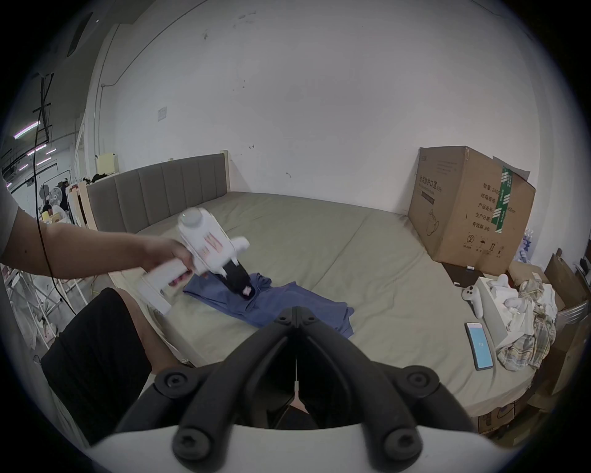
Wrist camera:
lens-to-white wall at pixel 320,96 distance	38.0 inches.
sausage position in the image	Not in frame.
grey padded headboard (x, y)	160,186
